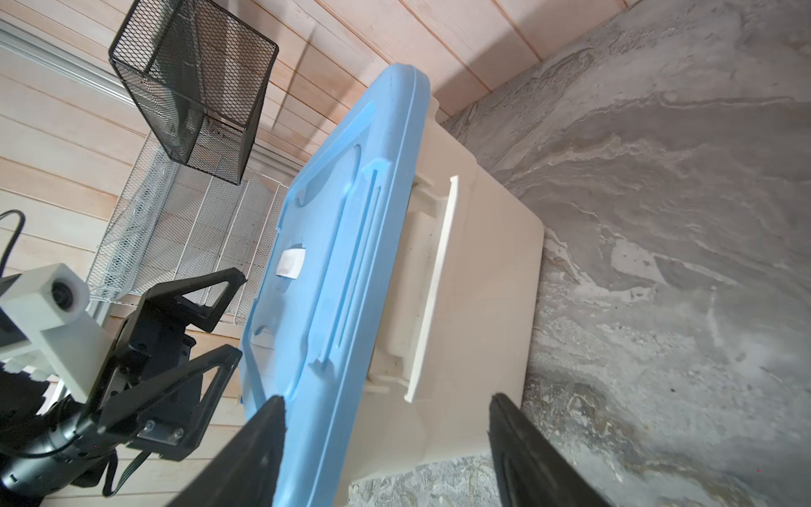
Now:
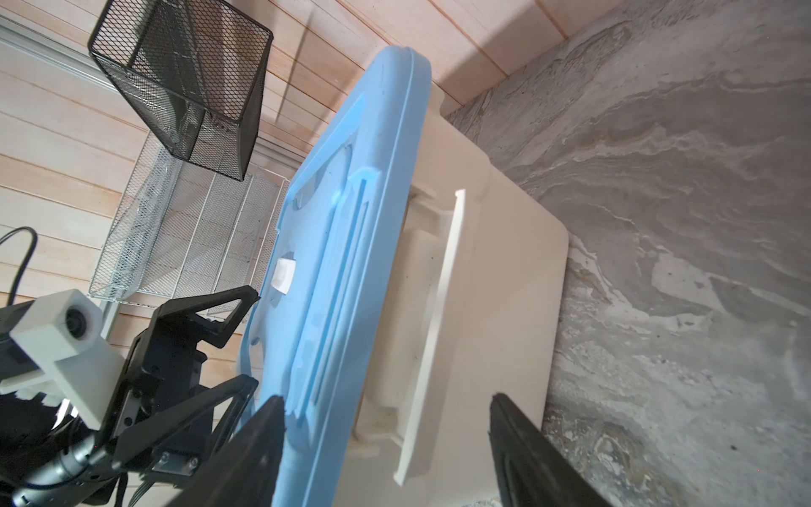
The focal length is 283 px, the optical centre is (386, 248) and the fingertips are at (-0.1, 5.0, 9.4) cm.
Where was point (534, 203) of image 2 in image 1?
[515, 199]
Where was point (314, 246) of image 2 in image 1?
[326, 231]
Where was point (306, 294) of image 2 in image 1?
[320, 271]
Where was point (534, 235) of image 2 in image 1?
[514, 226]
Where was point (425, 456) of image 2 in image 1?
[428, 389]
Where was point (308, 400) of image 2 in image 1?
[331, 348]
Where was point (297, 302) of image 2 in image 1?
[310, 280]
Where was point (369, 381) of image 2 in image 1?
[381, 333]
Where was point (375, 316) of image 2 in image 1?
[386, 278]
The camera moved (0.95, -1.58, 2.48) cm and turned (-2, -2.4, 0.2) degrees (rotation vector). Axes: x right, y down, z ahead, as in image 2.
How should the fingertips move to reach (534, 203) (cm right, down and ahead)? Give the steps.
Match in image 1: (515, 199)
Lens distortion: small, but non-square pixels can throw off triangulation
Depth ~ 19.4 cm
Right of the camera = (x - centre x) * depth / focal length = (534 - 386) * 19.4 / 283 = 10.1 cm
Down from the camera = (y - centre y) * depth / focal length = (203 - 248) * 19.4 / 283 = -3.1 cm
Offset = (right, down, depth) - fingertips = (10.1, -3.1, 19.4) - (-0.1, 5.0, 9.4) = (10.2, -8.1, 10.0) cm
Between the fingers? no
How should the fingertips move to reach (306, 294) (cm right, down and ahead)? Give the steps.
Match in image 1: (320, 271)
Lens distortion: small
Without the rotation = (320, 271) rotated by (2, 2.4, -0.2) degrees = (333, 261)
Shift in y = 261 - 294 = -33 px
Pixels from centre = 261 - 248 = 13 px
Depth = (focal length * move down - pixels from centre * move ahead) / shift = (283 * (-1.58) - 13 * 2.48) / (-33) = (-447.14 - 32.24) / (-33) = -479.38 / (-33) = 14.5 cm
Right of the camera ~ -4.1 cm
Down from the camera ~ 2.2 cm
Offset = (right, down, depth) - fingertips = (-4.1, 2.2, 14.5) - (-0.1, 5.0, 9.4) = (-4.0, -2.8, 5.1) cm
Between the fingers? no
